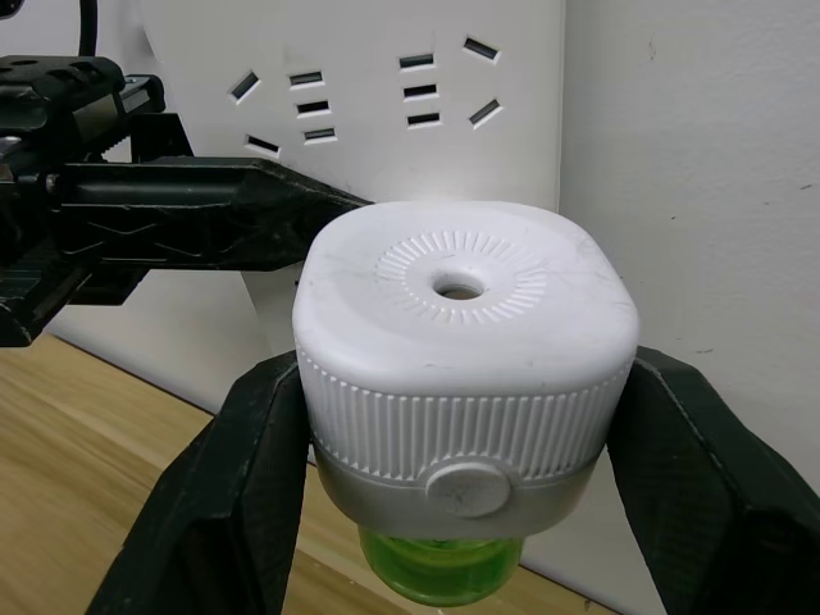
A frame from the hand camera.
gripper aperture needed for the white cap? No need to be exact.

approximately 0.05 m

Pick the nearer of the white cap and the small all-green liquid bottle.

the white cap

